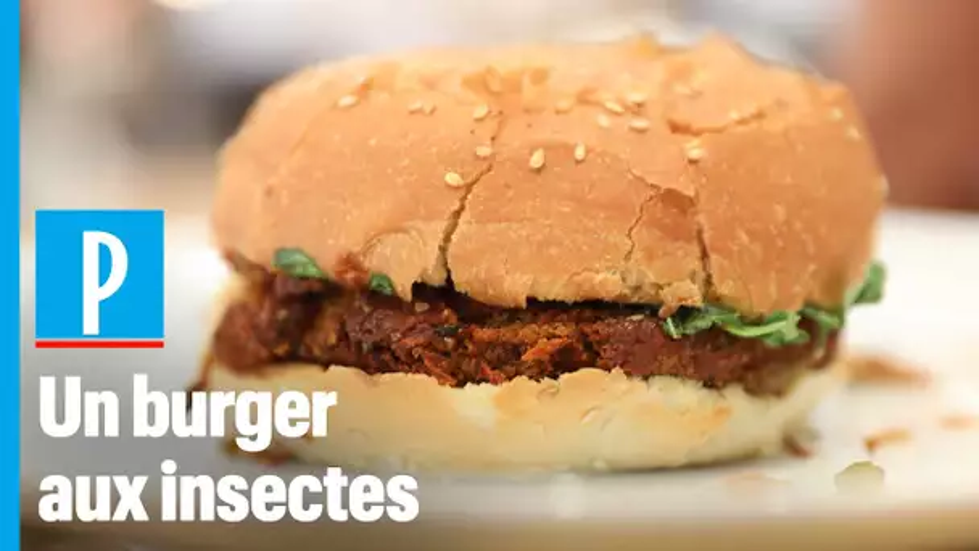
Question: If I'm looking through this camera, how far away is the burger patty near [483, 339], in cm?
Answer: Estimated at 27.1 centimeters.

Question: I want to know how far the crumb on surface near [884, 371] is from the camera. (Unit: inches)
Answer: Somewhere near 13.9 inches.

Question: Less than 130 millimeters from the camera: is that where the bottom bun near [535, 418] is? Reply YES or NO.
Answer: NO

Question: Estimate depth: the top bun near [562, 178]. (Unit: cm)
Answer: Roughly 27.1 centimeters.

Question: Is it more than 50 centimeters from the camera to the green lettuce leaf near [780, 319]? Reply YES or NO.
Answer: NO

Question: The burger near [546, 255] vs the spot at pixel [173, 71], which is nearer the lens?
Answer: It's the burger near [546, 255].

